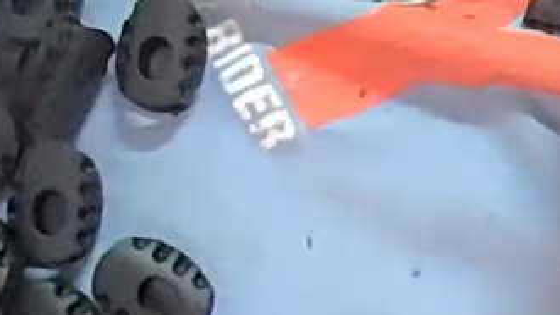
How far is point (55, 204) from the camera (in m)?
0.181
